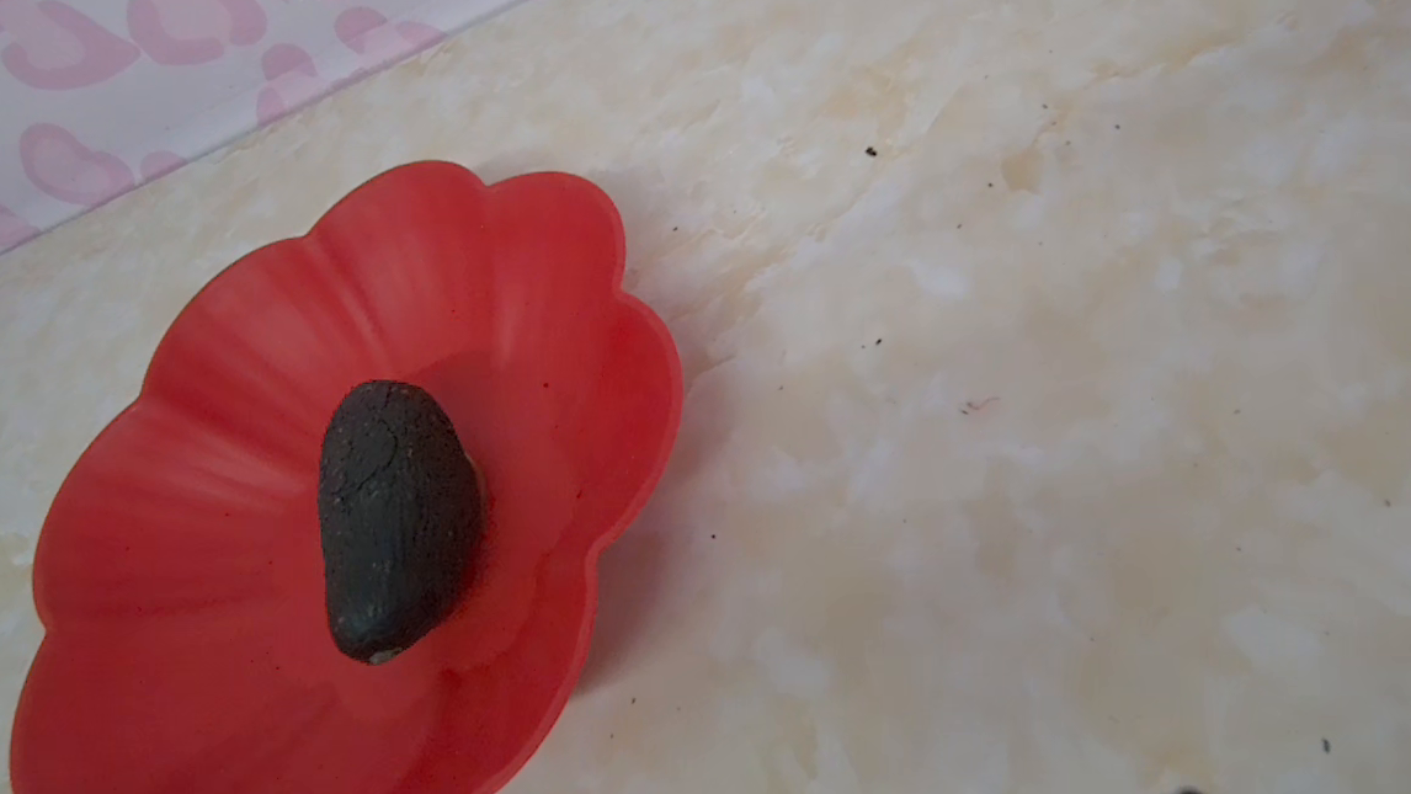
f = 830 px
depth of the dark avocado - 271 mm
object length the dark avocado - 84 mm
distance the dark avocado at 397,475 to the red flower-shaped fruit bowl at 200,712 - 110 mm
